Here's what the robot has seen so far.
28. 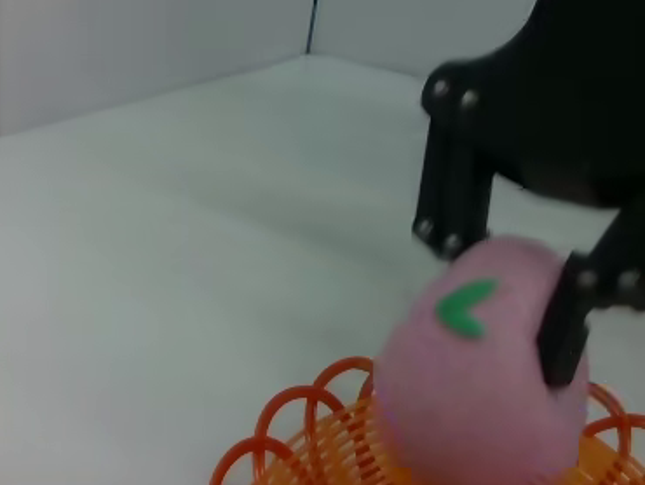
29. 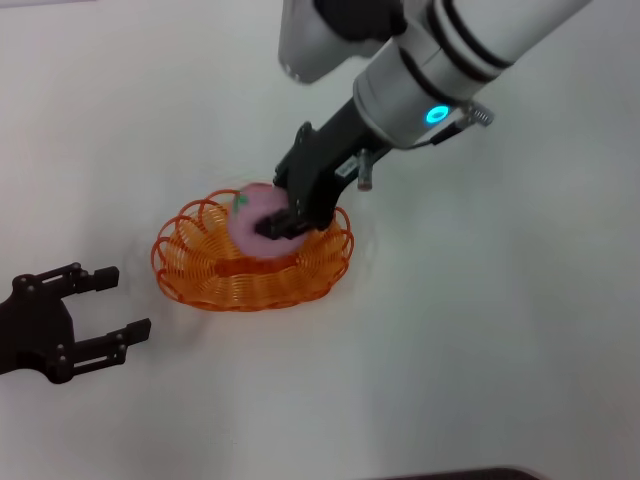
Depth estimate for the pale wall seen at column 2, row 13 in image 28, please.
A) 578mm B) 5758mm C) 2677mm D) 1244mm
A
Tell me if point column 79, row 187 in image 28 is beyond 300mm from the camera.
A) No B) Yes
B
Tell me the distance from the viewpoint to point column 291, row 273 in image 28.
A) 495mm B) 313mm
A
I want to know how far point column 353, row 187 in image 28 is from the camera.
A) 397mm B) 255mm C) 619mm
C
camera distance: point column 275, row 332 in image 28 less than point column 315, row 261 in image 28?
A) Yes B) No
A
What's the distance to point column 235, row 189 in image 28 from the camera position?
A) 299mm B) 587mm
B
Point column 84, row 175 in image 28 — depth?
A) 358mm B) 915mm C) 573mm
C
